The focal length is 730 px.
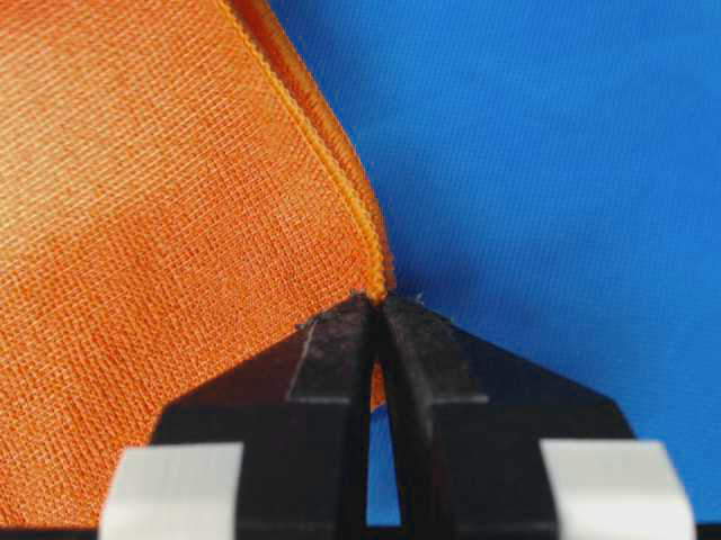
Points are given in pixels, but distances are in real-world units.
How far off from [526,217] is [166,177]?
0.09m

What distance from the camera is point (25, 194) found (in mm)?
175

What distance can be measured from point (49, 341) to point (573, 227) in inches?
5.04

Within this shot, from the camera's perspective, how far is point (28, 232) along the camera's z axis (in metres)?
0.17

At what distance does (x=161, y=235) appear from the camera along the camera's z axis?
17.5 cm

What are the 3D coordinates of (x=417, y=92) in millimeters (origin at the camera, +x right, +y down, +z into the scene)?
(15, -47, 182)

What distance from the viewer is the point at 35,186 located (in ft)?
0.57

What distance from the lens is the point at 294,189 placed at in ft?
0.58

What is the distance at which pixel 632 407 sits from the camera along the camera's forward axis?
172 millimetres

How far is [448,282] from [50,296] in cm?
9.4

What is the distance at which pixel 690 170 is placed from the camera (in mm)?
178

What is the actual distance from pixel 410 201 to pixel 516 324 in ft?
0.13

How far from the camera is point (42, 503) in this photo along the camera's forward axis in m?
0.17

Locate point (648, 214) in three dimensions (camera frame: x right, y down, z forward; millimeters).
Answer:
(71, -16, 177)

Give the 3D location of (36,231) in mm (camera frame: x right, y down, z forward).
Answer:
(-76, -12, 174)

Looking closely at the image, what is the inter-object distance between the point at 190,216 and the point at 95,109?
3.5 cm

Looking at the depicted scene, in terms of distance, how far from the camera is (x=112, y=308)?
17.3 cm

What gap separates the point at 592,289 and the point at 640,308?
0.48 inches
